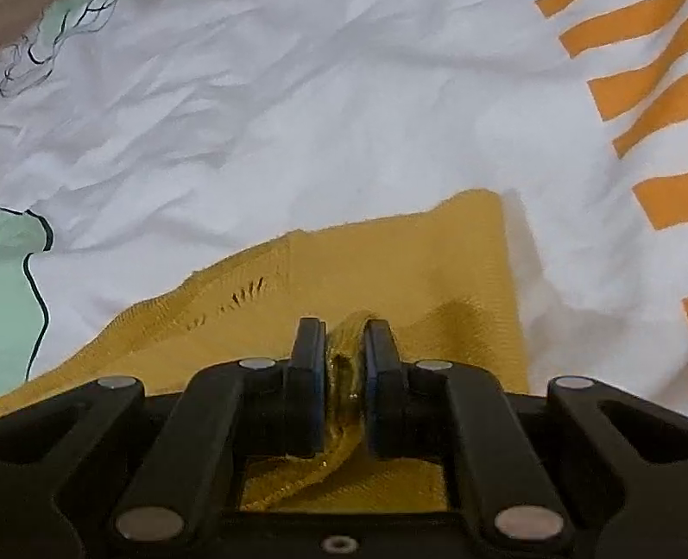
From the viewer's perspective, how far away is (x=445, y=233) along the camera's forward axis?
0.560ft

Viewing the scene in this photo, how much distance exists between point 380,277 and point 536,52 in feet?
0.325

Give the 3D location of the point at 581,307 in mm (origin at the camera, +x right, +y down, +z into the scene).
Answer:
(58, 8, 151)

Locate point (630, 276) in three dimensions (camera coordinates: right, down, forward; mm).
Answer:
(70, 1, 147)

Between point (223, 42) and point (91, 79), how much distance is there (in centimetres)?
14.3

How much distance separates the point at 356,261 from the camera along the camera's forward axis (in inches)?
7.40

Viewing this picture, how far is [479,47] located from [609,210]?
0.093 meters

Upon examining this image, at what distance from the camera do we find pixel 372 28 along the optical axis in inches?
10.36

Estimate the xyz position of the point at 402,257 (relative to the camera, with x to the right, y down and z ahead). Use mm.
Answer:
(16, -6, 176)

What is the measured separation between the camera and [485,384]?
94 millimetres

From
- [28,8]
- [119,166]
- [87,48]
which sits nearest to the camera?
[119,166]

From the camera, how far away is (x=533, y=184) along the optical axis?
177mm

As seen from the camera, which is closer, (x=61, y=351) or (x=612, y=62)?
(x=612, y=62)

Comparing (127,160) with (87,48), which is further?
(87,48)

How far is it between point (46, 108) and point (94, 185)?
0.196 metres

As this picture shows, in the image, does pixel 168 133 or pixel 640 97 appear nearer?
pixel 640 97

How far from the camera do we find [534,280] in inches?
6.38

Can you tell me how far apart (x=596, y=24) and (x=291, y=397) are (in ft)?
0.562

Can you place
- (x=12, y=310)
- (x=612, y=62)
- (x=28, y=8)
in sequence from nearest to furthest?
(x=612, y=62) → (x=12, y=310) → (x=28, y=8)

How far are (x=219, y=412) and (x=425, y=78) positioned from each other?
0.171 m

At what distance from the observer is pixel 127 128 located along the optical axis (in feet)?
1.106

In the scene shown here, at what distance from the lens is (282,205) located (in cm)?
22.8

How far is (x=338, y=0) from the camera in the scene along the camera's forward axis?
11.65 inches
